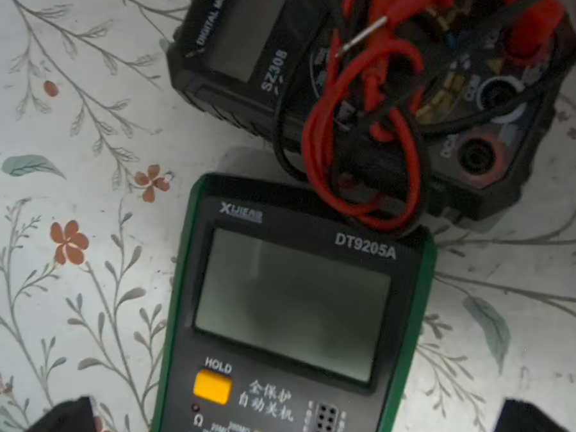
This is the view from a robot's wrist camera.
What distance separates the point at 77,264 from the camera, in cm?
19.5 cm
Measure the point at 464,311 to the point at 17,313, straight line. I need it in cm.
19.3 cm
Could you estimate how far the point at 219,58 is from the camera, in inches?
5.7 in
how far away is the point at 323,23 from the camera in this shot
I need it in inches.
5.3 in
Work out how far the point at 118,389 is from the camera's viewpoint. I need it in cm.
19.4 cm
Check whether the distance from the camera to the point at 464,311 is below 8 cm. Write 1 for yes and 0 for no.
0
